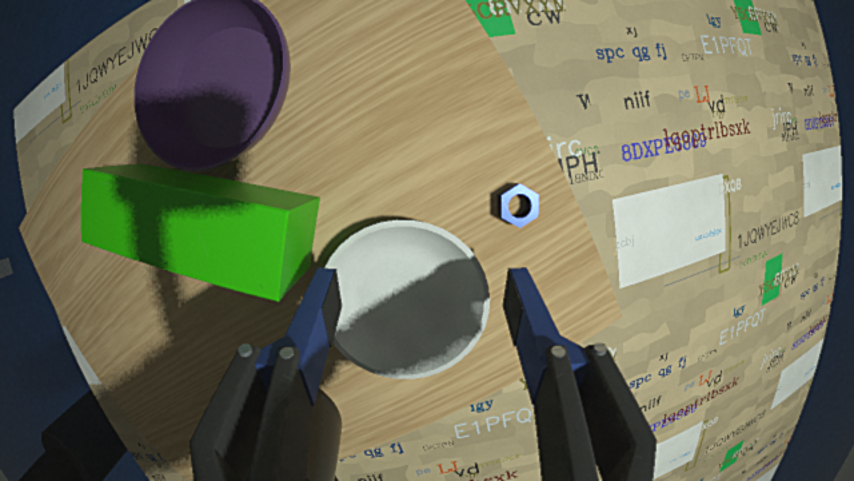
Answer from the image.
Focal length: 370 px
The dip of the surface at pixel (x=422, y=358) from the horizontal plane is 43°.
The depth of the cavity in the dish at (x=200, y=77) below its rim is 1.0 inches.
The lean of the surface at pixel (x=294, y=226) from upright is 0°.
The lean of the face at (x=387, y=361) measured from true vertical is 44°.
